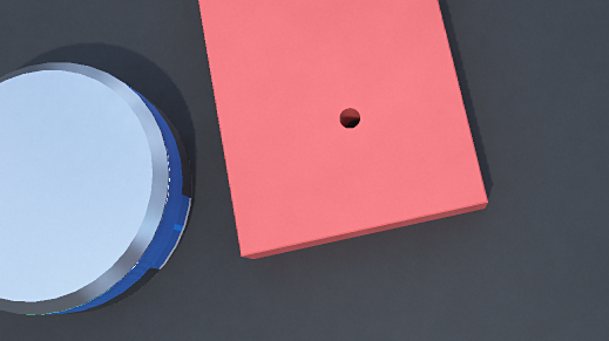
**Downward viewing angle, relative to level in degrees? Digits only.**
77

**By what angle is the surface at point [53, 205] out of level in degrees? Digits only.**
0

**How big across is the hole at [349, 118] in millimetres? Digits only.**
7

